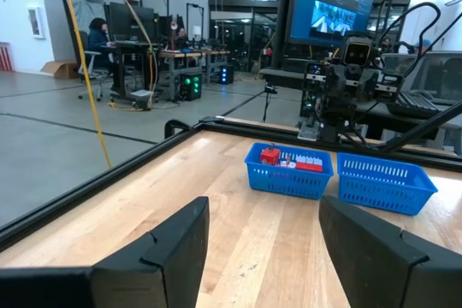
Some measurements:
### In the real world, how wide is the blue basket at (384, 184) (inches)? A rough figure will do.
5 inches

